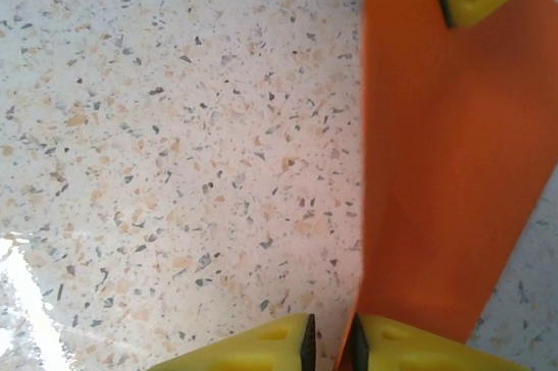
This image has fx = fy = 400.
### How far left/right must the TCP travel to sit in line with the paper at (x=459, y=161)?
Right by 0.039 m

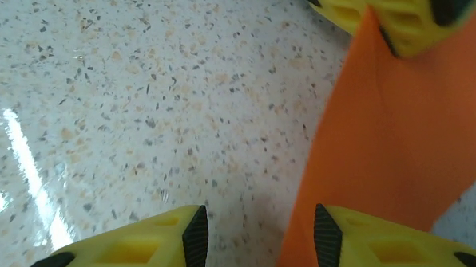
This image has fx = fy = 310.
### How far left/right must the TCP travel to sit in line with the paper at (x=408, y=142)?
Right by 0.066 m

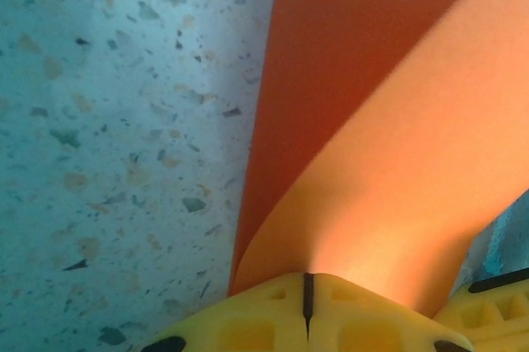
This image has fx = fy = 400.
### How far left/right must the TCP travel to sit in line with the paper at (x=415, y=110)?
Right by 0.024 m

